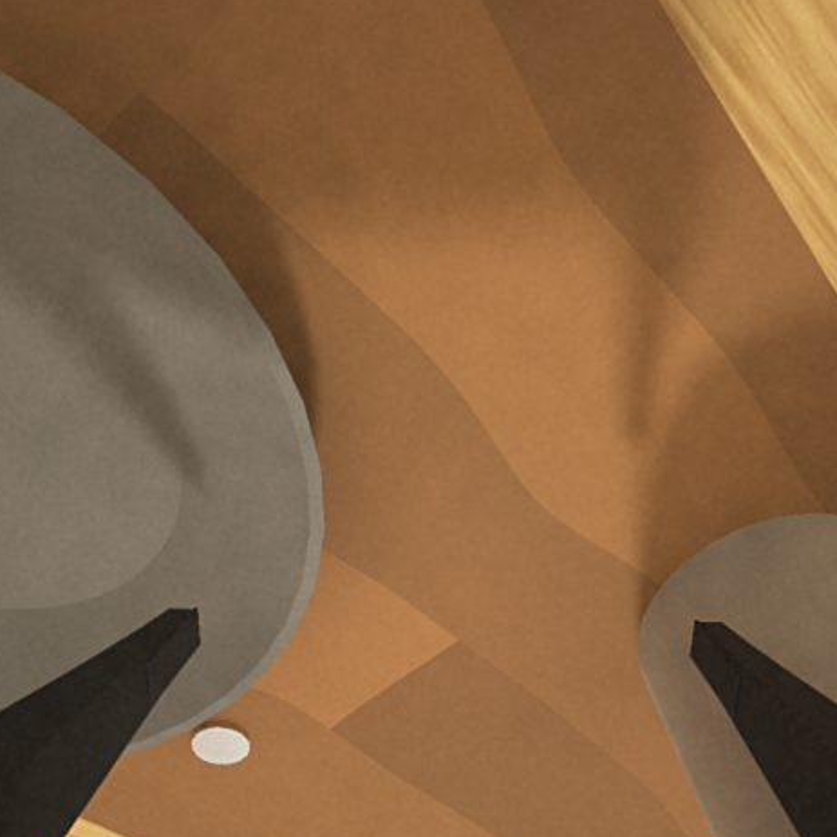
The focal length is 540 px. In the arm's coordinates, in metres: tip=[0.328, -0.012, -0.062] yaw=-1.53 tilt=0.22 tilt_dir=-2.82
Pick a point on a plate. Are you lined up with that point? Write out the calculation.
Plate: at (67, 416)
Where the gripper would land: (442, 529)
Offset right in the picture ≈ -0.087 m
Offset up in the picture ≈ 0.036 m
Picture right, in the arm's axes = (cos(yaw), sin(yaw)) = (cos(-1.53), sin(-1.53)) = (0.041, -0.999)
Picture up, in the arm's axes = (-sin(yaw), cos(yaw)) = (0.999, 0.041)
Move = offset right × picture right + offset up × picture up = -0.087 × (0.041, -0.999) + 0.036 × (0.999, 0.041) = (0.032, 0.088) m
Goal = tip + move = (0.328, -0.012) + (0.032, 0.088) = (0.360, 0.076) m
Length of the move = √(0.032² + 0.088²) = 0.094 m
Lined up (within 0.02 m)? 0.094 ≥ 0.02, so no
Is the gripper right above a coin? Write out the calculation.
Coin: at (221, 743)
Where the gripper would land: (442, 529)
Offset right in the picture ≈ -0.070 m
Offset up in the picture ≈ -0.082 m
Picture right, in the arm's axes = (cos(yaw), sin(yaw)) = (cos(-1.53), sin(-1.53)) = (0.041, -0.999)
Picture up, in the arm's axes = (-sin(yaw), cos(yaw)) = (0.999, 0.041)
Move = offset right × picture right + offset up × picture up = -0.070 × (0.041, -0.999) + (-0.082) × (0.999, 0.041) = (-0.085, 0.067) m
Goal = tip + move = (0.328, -0.012) + (-0.085, 0.067) = (0.243, 0.055) m
Length of the move = √((-0.085)² + 0.067²) = 0.108 m
Lined up (within 0.02 m)? 0.108 ≥ 0.02, so no
